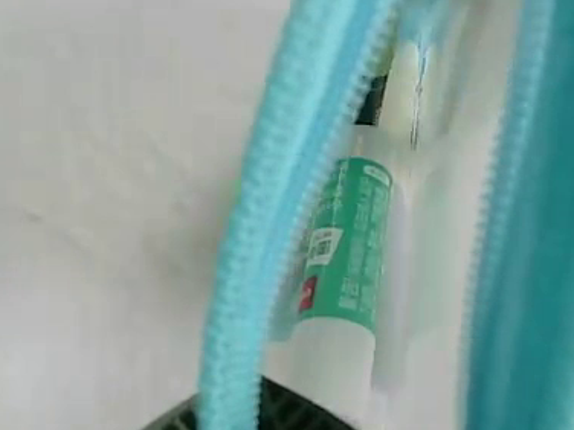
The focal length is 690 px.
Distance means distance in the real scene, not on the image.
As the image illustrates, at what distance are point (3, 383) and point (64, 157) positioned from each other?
10.4 centimetres

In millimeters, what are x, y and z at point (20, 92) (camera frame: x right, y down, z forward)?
(-121, -55, 318)

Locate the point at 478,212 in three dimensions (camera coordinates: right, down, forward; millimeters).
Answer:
(83, -1, 300)

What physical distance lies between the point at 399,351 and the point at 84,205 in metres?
0.15

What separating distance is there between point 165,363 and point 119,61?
0.14 metres

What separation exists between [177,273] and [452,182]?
12.7cm

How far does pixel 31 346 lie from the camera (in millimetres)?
305

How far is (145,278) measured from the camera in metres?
0.30

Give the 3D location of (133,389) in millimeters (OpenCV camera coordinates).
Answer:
(-67, 77, 298)

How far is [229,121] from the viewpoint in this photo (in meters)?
0.31

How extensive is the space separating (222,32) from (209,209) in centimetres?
7.9

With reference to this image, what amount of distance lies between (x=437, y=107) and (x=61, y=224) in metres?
0.17

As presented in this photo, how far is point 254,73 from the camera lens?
30.7cm

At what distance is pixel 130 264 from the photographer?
11.98 inches

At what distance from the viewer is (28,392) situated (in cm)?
30.3

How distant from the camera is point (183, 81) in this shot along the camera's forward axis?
1.018ft

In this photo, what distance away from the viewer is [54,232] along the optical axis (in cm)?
30.9

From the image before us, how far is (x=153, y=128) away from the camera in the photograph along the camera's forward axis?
31.0cm
